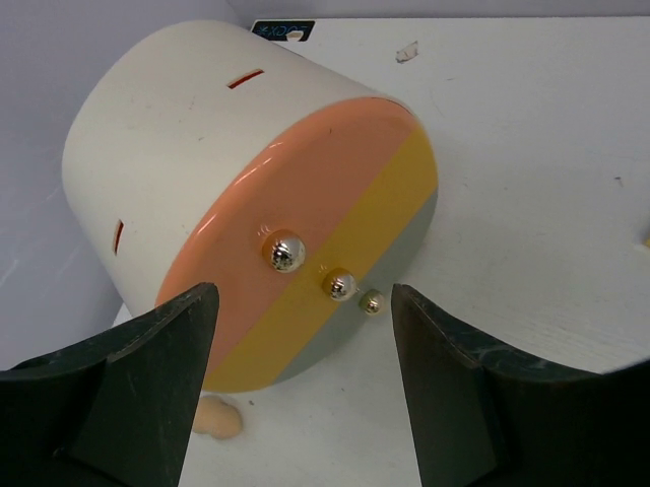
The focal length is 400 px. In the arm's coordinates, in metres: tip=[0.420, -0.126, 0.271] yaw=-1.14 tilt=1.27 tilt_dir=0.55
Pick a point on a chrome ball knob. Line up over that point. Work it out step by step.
Chrome ball knob: pixel (282, 249)
Going straight down, the gripper lands at: (415, 356)
Gap right in the picture ≈ -0.031 m
Gap up in the picture ≈ 0.036 m
Picture right, in the arm's axes = (cos(yaw), sin(yaw)) = (cos(-1.14), sin(-1.14)) = (0.418, -0.909)
Picture up, in the arm's axes = (-sin(yaw), cos(yaw)) = (0.909, 0.418)
Move = gap right × picture right + gap up × picture up = -0.031 × (0.418, -0.909) + 0.036 × (0.909, 0.418) = (0.020, 0.043) m
Target = tip + move = (0.420, -0.126) + (0.020, 0.043) = (0.440, -0.083) m
Distance to move = √(0.020² + 0.043²) = 0.047 m
Lined up to begin with (within 0.02 m)? 0.047 ≥ 0.02, so no
